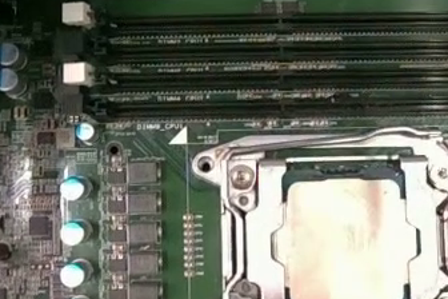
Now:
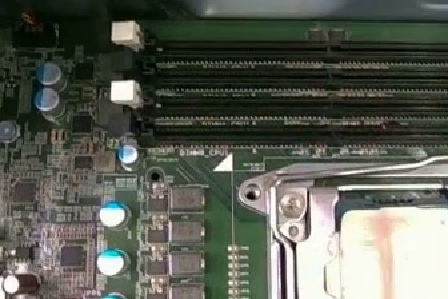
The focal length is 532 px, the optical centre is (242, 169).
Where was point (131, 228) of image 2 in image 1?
[93, 199]
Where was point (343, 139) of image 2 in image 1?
[294, 111]
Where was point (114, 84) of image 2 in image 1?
[65, 66]
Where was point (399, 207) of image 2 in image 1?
[344, 178]
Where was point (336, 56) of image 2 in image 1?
[288, 28]
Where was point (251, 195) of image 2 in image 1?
[205, 166]
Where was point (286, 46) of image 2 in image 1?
[239, 18]
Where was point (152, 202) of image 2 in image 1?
[111, 175]
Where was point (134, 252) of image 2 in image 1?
[96, 222]
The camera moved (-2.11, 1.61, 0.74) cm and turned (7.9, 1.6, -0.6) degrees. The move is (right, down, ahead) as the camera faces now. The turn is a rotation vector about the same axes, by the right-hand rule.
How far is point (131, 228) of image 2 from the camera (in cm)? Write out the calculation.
Match in image 1: (93, 199)
Lens distortion: small
With the camera's turn undone = (93, 199) rotated by (-7.9, -1.6, 0.6) degrees = (73, 273)
Disparity in x = 73 - 131 = -58 px
Pixels from centre = 73 - 242 = -169 px
Depth = (focal length * move right - pixels from centre * move ahead) / disparity = (532 * (-2.11) - (-169) * 0.74) / (-58) = (-1122.52 - (-125.06)) / (-58) = -997.46 / (-58) = 17.2 cm
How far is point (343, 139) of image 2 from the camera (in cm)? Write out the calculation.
Match in image 1: (294, 111)
Lens distortion: small
With the camera's turn undone = (294, 111) rotated by (-7.9, -1.6, 0.6) degrees = (279, 185)
Disparity in x = 279 - 343 = -64 px
Pixels from centre = 279 - 242 = 37 px
Depth = (focal length * move right - pixels from centre * move ahead) / disparity = (532 * (-2.11) - 37 * 0.74) / (-64) = (-1122.52 - 27.38) / (-64) = -1149.9 / (-64) = 18.0 cm
